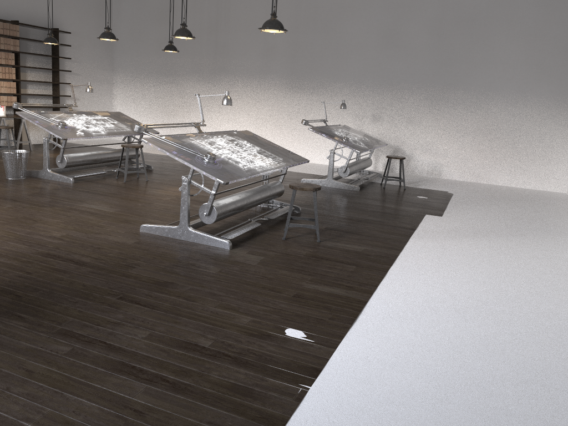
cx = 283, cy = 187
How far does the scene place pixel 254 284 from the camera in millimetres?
3575

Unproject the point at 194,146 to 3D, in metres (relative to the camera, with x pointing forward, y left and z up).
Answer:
(4.71, 0.86, 0.40)

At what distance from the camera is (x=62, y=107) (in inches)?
426

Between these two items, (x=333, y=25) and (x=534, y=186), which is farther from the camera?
(x=333, y=25)

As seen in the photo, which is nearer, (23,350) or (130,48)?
(23,350)

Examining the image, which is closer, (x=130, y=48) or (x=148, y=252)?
(x=148, y=252)

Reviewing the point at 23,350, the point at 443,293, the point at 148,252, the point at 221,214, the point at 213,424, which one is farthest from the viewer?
the point at 221,214

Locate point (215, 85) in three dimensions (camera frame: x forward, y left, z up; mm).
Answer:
(11338, 1581, 2359)

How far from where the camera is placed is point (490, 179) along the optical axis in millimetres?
9325

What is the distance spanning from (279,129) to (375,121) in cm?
214

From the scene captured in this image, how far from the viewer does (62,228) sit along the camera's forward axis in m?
4.61

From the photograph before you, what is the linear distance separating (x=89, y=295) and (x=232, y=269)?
1078mm

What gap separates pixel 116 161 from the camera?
8.12m

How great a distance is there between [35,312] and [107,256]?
105cm

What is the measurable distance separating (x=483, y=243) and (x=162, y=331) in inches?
142

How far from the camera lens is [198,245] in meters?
4.39

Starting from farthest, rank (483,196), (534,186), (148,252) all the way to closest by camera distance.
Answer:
(534,186)
(483,196)
(148,252)

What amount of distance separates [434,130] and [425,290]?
6.49 metres

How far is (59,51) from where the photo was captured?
10.6m

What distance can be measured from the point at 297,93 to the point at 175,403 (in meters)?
8.98

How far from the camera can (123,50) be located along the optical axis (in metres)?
12.2

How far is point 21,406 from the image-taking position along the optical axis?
6.76 ft

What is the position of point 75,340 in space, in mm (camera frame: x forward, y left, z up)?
(2623, 1115, -817)
